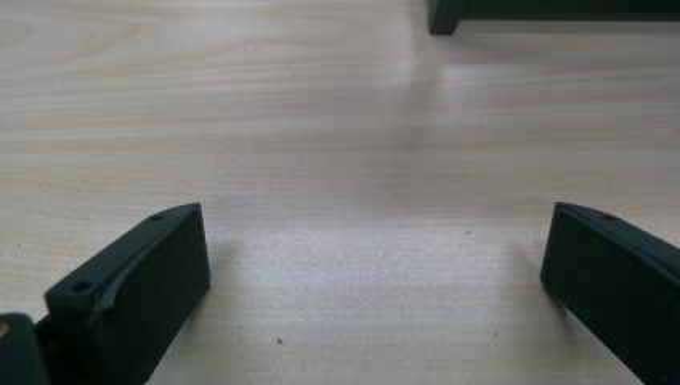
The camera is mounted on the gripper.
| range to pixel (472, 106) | 0.13 m. |
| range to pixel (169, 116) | 0.13 m. |
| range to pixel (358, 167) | 0.12 m. |
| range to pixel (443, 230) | 0.11 m. |
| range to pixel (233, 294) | 0.10 m. |
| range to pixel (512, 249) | 0.10 m. |
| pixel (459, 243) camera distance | 0.11 m. |
